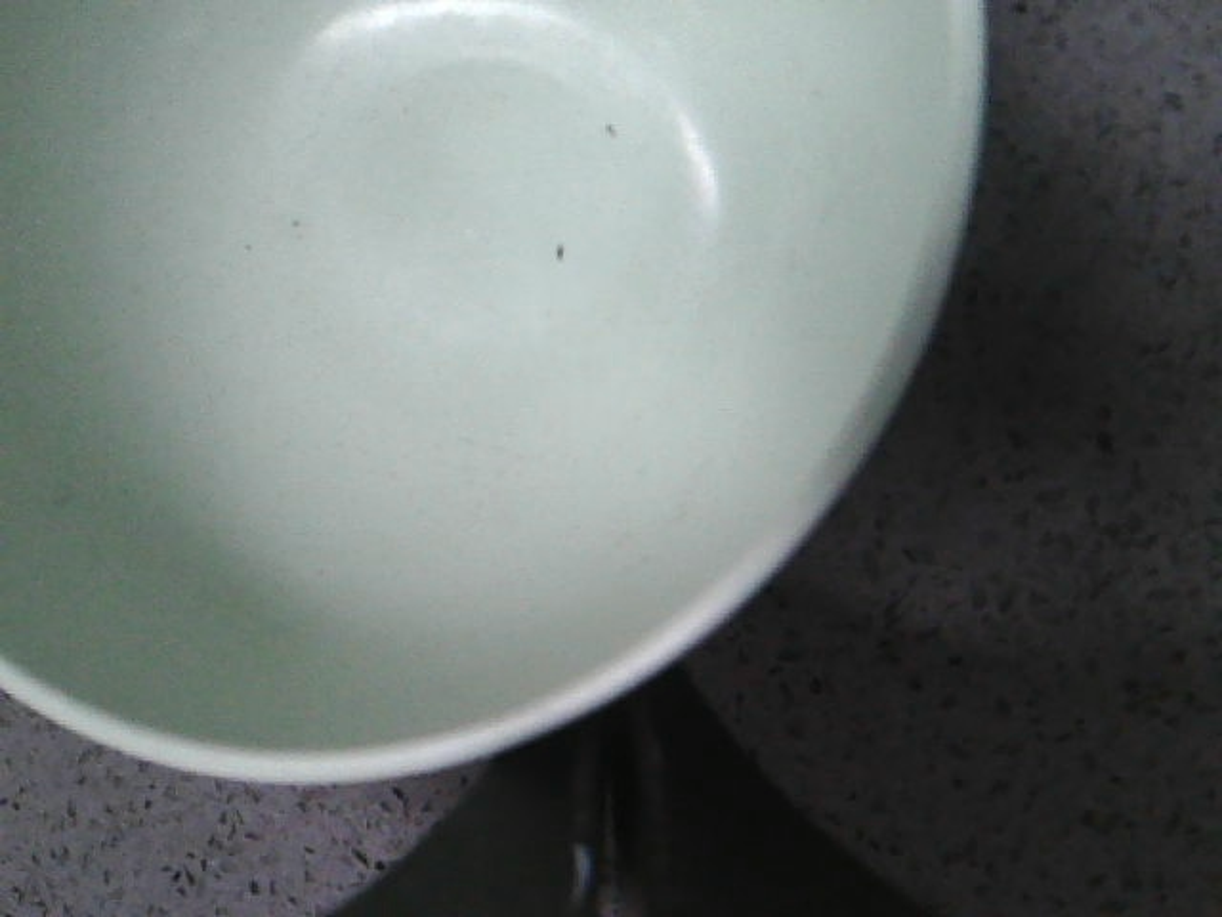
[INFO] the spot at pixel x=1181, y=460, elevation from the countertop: 0.0 centimeters
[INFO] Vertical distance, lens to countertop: 14.1 centimeters
